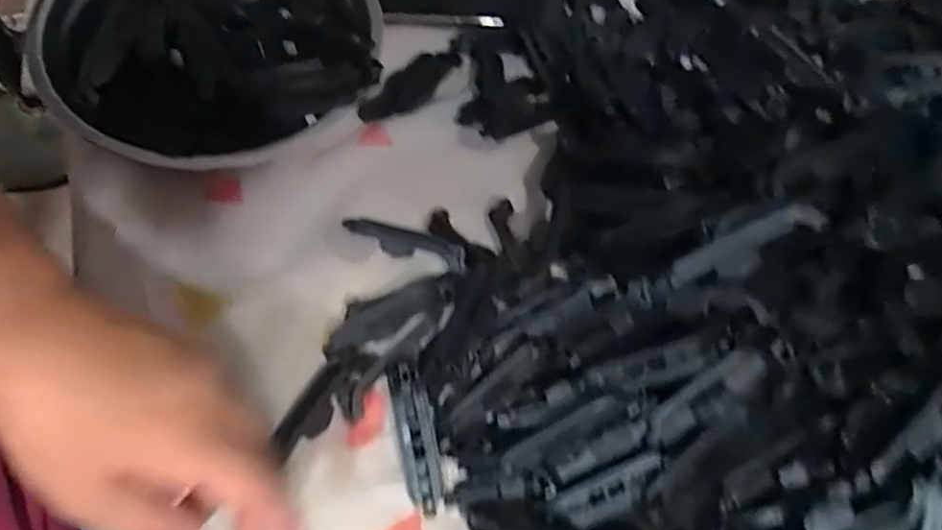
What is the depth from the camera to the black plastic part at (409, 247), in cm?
40.3
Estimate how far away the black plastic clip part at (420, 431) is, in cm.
33.8
